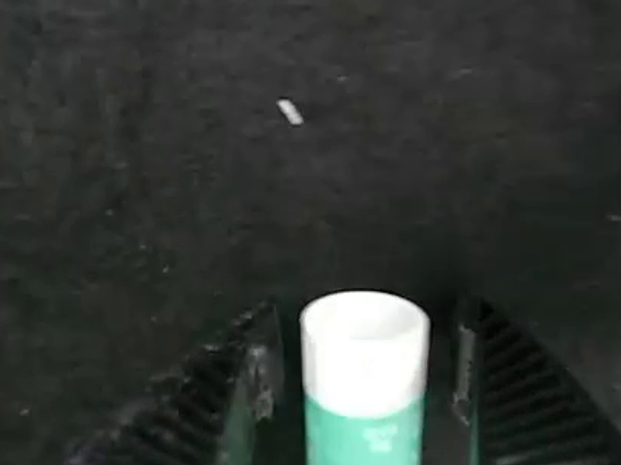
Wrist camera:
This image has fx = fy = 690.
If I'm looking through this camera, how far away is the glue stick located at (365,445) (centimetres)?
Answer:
11.8 cm
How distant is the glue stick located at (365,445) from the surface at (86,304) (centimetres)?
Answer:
5.3 cm
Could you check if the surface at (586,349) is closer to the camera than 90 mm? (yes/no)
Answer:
no
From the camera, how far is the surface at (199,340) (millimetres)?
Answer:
123 mm
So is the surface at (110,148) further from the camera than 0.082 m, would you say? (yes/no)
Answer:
yes
